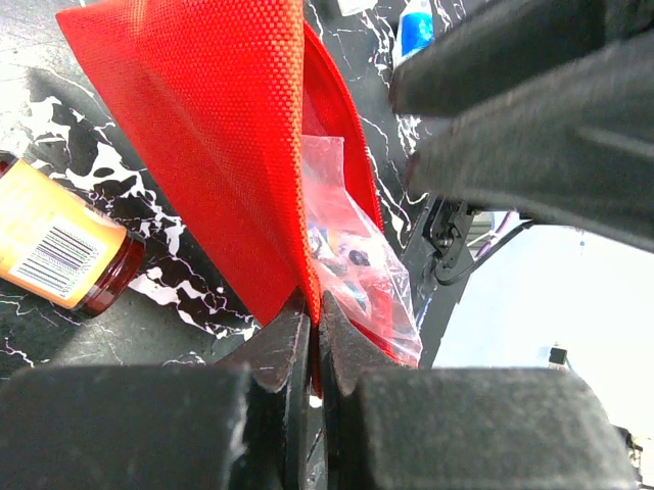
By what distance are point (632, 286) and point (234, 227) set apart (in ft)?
3.390

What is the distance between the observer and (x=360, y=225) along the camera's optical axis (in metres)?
0.144

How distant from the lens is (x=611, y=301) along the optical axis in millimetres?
857

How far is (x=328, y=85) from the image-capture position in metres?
0.138

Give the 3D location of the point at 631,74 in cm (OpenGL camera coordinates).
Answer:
(5.7, 3.2, -7.2)

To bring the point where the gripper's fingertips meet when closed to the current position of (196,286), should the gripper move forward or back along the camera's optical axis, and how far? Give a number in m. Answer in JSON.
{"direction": "forward", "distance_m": 0.091}

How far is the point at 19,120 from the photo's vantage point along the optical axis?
0.583 ft

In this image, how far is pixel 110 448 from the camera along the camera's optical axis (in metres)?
0.030

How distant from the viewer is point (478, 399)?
32 millimetres

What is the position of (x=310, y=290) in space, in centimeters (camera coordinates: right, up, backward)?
(-0.3, -1.2, -10.9)

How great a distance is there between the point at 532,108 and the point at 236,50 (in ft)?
0.205

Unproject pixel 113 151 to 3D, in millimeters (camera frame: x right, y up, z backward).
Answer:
(-106, 50, -206)

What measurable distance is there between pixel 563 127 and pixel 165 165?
0.361ft

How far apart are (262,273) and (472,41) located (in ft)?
0.301

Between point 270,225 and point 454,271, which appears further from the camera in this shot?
point 454,271

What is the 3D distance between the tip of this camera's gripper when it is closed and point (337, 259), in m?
0.020

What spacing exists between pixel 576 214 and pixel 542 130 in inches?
1.13

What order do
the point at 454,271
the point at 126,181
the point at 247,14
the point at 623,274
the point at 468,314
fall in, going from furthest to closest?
the point at 623,274 → the point at 468,314 → the point at 454,271 → the point at 126,181 → the point at 247,14

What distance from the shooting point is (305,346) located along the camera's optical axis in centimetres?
9.3

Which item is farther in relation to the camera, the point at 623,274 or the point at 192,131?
the point at 623,274

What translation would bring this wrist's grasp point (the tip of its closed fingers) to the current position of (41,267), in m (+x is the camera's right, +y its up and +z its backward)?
(-0.104, 0.011, -0.001)

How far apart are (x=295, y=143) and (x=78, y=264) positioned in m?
0.118

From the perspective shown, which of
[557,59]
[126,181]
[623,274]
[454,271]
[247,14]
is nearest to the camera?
[247,14]

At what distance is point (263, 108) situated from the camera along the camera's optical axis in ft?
0.287

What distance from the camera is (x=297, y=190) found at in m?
0.093

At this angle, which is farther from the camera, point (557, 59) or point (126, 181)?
point (126, 181)

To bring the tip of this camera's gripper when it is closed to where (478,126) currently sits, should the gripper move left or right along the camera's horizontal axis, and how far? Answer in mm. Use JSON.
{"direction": "right", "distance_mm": 37}
